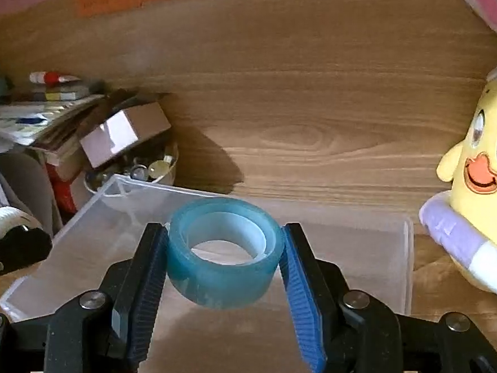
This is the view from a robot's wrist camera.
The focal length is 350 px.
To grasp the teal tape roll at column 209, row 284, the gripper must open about 36 mm.
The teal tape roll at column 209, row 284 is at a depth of 104 mm.
